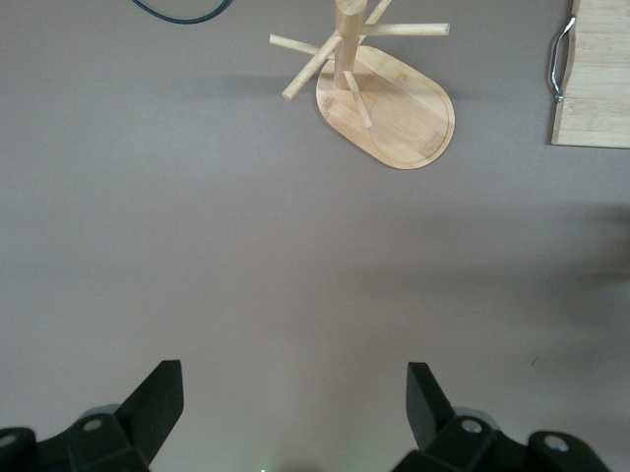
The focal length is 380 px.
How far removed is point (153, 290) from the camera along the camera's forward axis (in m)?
0.641

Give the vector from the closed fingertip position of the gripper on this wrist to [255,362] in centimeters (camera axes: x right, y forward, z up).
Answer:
(-9.8, 49.5, -14.9)

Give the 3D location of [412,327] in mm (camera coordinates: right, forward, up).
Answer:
(159, 640, -147)

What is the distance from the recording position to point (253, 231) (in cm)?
61.9

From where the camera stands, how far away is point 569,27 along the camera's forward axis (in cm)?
54.3

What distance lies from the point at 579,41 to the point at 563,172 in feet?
0.605

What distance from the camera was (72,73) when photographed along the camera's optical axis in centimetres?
58.2

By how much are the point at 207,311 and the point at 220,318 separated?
0.085 ft

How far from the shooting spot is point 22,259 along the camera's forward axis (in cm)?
63.8

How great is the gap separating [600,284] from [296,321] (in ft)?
1.650

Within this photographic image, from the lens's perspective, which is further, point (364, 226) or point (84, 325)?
point (84, 325)

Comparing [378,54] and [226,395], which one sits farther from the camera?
[226,395]

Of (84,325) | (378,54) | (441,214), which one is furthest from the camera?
(84,325)

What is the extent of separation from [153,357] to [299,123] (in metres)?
0.471

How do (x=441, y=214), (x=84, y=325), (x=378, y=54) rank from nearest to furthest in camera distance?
1. (x=378, y=54)
2. (x=441, y=214)
3. (x=84, y=325)

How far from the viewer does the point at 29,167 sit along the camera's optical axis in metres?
0.610

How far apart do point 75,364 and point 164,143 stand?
0.425 m

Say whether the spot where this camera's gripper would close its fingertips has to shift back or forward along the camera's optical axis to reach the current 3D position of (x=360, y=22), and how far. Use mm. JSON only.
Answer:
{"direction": "forward", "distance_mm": 150}

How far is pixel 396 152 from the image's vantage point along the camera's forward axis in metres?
0.581

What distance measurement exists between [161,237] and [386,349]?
16.50 inches

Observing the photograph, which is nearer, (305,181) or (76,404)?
(305,181)

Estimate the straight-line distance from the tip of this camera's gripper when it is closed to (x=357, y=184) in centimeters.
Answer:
46.7

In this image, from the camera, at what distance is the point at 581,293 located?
2.038ft

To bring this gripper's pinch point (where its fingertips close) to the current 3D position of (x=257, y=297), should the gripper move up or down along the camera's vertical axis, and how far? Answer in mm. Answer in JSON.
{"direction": "down", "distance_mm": 33}

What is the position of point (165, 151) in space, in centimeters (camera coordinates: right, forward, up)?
(-24.0, 60.0, 14.0)

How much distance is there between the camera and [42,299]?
650mm

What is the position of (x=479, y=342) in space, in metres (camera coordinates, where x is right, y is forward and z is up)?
(0.273, 0.642, -0.173)
